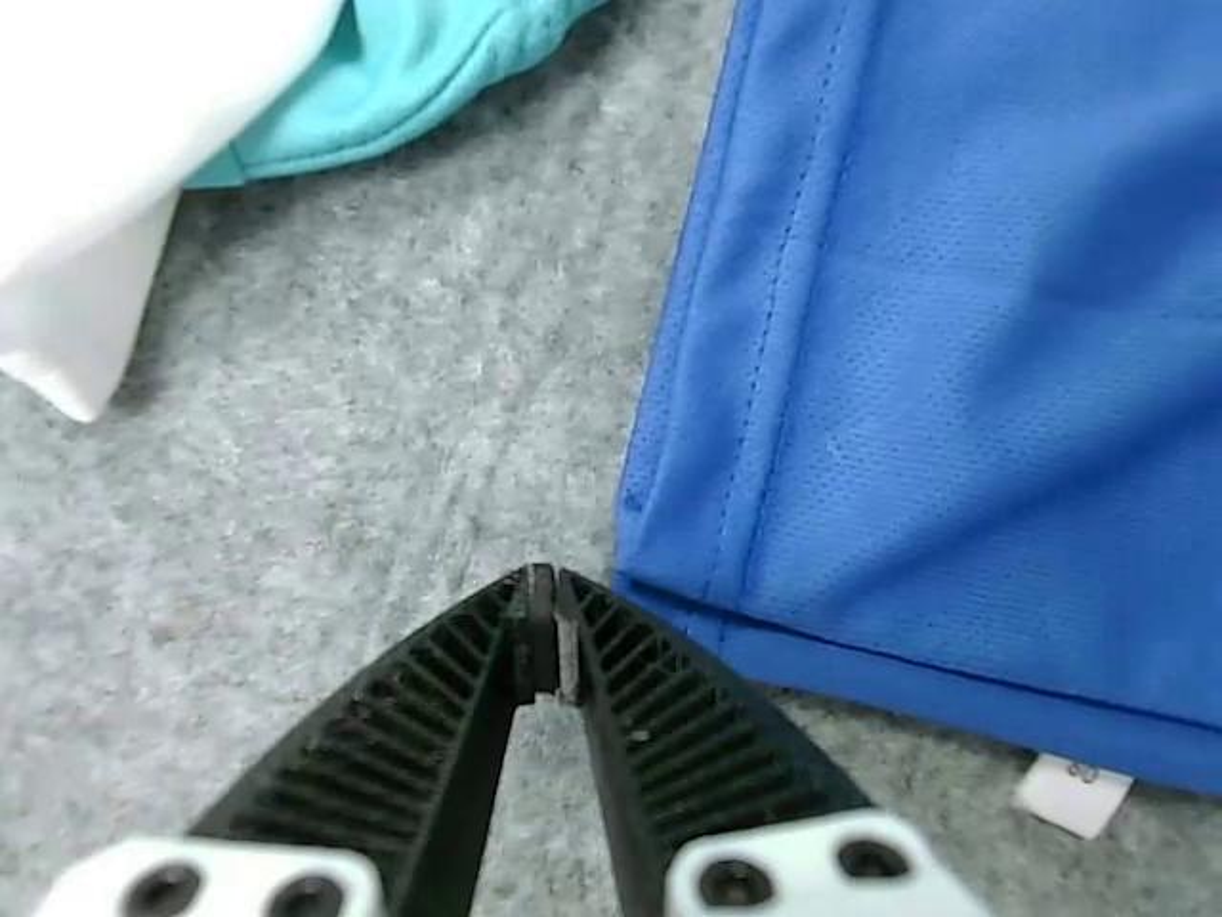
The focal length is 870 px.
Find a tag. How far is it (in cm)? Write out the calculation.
Pixel: (1074, 788)
Opposite edges: (1028, 771), (1116, 813)
Apparent span = √((1116 − 1028)² + (813 − 771)²) = 98 px
Physical span ≈ 1.5 cm
Depth = focal length × physical span ÷ apparent span = 870 × 1.5 ÷ 98 = 13.3 cm
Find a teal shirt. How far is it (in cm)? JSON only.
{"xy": [422, 79], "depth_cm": 13.0}
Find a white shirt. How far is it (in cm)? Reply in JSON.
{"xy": [134, 134], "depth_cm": 12.2}
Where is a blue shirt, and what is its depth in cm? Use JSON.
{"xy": [955, 344], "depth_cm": 12.9}
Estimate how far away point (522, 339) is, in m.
0.144
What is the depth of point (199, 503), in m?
0.150
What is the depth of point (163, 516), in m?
0.150
